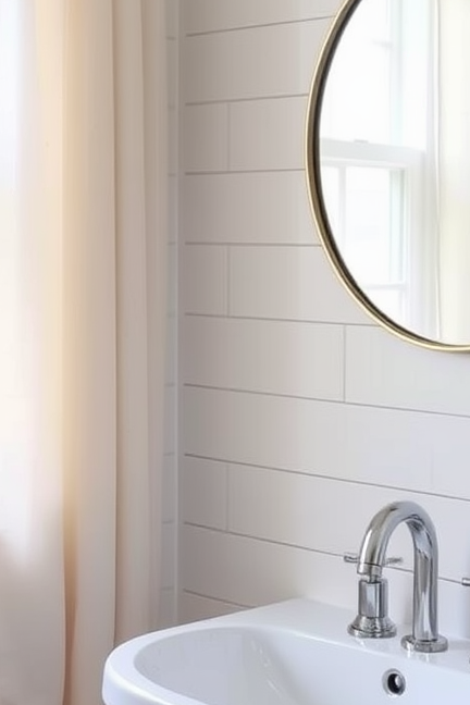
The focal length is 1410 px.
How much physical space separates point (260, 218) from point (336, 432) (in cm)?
38

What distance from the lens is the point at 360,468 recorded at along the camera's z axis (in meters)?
2.24

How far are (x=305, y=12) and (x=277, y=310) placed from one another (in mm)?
483

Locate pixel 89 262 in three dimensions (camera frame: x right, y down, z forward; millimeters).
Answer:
(-224, -139, 2166)

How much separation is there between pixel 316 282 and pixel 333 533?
1.33 feet

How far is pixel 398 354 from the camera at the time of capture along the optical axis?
7.14ft

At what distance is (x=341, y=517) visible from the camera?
2273 mm

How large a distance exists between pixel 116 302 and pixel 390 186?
46cm

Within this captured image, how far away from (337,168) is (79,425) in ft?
1.87

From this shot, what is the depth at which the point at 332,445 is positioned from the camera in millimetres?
2276

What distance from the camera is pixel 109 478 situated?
220 cm

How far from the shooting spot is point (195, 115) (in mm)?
2445

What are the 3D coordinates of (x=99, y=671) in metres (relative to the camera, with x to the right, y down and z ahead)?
(-0.21, 0.50, 2.21)

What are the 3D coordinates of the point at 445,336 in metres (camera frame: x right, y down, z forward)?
(0.31, -0.02, 2.09)

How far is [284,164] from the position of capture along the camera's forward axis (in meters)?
2.31

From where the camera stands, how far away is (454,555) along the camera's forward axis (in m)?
2.12

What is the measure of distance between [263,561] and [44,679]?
0.43 metres

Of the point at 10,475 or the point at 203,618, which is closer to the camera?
the point at 10,475

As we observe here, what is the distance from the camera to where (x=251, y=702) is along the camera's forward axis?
83.1 inches
